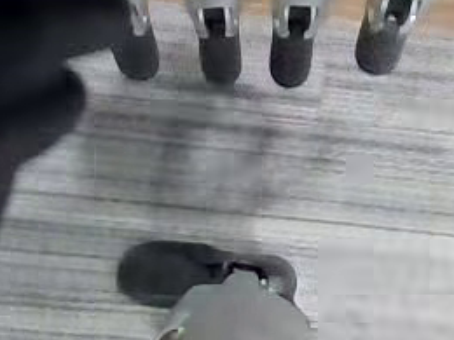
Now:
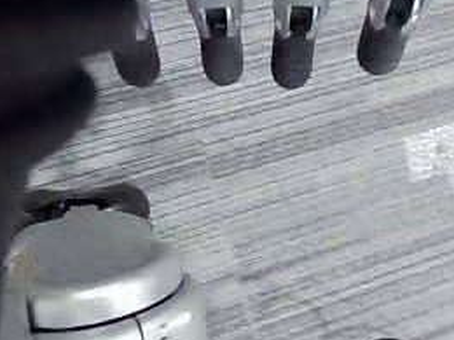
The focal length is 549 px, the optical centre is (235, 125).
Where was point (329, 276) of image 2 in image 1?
out of view
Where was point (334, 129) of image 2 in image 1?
out of view
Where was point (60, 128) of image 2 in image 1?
on the gripper
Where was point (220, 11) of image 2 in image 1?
on the gripper
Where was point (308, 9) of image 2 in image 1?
on the gripper
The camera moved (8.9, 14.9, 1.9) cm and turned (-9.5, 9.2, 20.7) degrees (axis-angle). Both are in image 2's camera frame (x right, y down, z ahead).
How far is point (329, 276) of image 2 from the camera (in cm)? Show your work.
Match in image 1: out of view, so can't triangulate
Depth by eye: about 62.1 cm
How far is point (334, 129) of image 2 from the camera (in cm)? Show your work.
Match in image 1: out of view, so can't triangulate
Depth by eye: about 63.8 cm
